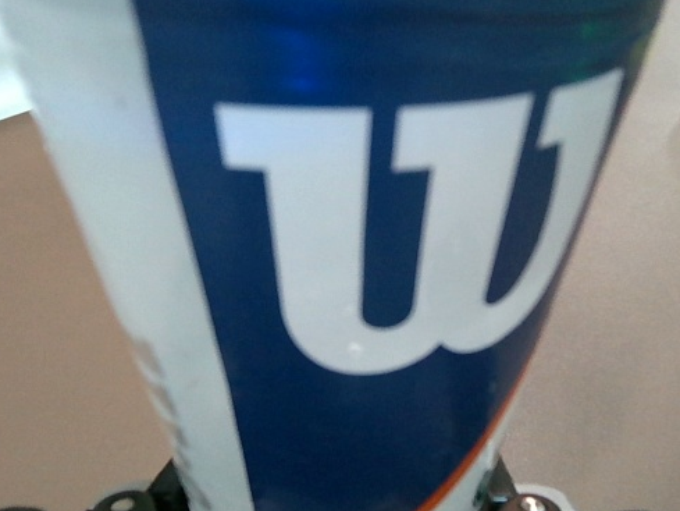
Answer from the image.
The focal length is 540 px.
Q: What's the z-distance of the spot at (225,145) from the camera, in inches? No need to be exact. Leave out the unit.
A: 2
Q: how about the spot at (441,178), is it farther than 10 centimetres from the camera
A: no
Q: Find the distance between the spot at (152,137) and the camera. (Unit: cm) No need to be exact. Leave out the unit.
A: 6
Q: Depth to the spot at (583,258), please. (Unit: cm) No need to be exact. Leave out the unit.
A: 31
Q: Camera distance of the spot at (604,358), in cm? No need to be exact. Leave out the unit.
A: 25
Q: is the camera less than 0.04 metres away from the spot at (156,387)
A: no
